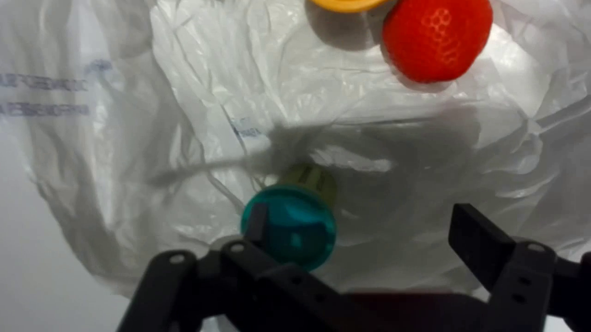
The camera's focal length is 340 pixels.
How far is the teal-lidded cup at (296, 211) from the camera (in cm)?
17.4
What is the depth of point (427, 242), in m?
0.210
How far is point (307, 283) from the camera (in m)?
0.090
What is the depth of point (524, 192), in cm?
17.1
